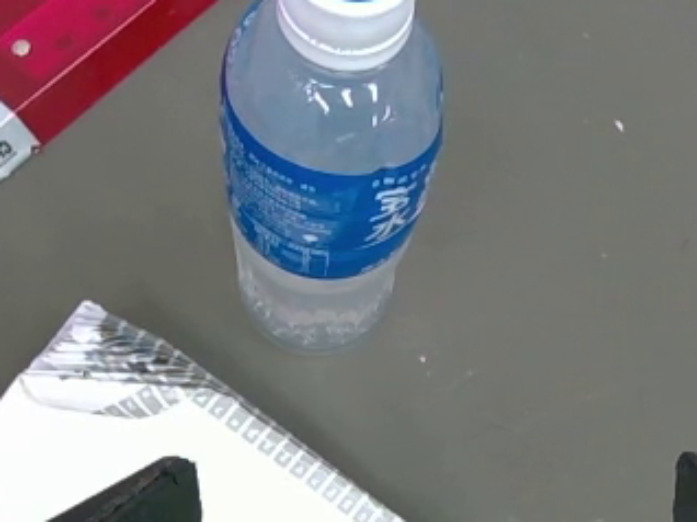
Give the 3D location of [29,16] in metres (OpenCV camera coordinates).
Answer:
(-0.139, -0.106, 0.405)

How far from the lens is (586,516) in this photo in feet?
1.14

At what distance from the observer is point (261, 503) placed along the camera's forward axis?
0.33 m

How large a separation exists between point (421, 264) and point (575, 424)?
9.8 cm

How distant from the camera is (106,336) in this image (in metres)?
0.32

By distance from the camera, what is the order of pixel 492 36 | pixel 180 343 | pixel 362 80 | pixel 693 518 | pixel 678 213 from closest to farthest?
pixel 693 518
pixel 362 80
pixel 180 343
pixel 678 213
pixel 492 36

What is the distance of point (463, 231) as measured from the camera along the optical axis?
39.3cm

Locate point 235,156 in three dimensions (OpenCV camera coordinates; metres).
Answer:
(-0.030, -0.027, 0.238)

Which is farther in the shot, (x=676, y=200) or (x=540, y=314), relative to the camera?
(x=676, y=200)

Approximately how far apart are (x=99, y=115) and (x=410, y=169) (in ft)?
0.72

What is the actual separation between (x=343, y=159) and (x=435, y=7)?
0.798 ft

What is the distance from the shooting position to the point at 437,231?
39.2cm

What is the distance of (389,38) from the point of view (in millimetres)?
195

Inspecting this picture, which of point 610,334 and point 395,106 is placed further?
point 610,334

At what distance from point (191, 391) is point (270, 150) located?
0.13m

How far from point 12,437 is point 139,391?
5.3cm

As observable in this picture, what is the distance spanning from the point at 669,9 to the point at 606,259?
0.481 feet

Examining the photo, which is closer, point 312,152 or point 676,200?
point 312,152

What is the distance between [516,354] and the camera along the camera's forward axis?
37.2cm

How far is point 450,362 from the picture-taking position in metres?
0.37

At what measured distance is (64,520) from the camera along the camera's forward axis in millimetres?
113

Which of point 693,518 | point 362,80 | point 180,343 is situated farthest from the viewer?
point 180,343

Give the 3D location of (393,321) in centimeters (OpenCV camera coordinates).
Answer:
(2.0, 2.7, 37.5)
